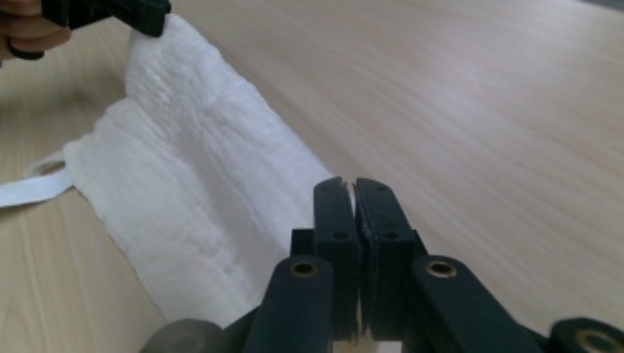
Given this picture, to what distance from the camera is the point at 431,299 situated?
0.202 feet

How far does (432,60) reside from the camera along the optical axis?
1.081 ft

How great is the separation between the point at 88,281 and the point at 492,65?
1.105 feet

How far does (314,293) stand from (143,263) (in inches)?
7.41

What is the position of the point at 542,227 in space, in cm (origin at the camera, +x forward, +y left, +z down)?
(20.4, -12.8, 2.8)

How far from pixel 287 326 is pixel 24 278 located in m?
0.243

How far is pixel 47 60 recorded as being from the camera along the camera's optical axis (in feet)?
1.444

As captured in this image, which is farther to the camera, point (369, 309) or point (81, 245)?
point (81, 245)

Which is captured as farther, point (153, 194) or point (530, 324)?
point (153, 194)

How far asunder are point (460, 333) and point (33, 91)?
1.551ft

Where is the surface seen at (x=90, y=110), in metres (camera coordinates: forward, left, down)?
(0.349, 0.206, -0.061)

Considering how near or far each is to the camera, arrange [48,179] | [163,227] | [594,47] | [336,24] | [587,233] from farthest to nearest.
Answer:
[336,24] > [594,47] > [48,179] > [163,227] > [587,233]

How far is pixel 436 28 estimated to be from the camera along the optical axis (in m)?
0.367

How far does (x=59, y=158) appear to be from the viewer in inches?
11.82

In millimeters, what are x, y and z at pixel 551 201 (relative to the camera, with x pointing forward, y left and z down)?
(215, -140, 15)

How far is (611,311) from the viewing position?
0.169 m

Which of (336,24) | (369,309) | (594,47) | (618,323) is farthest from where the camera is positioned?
(336,24)

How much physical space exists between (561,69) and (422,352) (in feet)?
1.034

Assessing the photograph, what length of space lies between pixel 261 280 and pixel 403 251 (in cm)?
12.8

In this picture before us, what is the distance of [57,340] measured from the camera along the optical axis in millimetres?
194

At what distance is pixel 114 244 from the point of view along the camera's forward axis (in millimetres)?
234

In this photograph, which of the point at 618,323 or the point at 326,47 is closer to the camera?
the point at 618,323

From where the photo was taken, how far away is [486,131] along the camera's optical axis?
261 mm
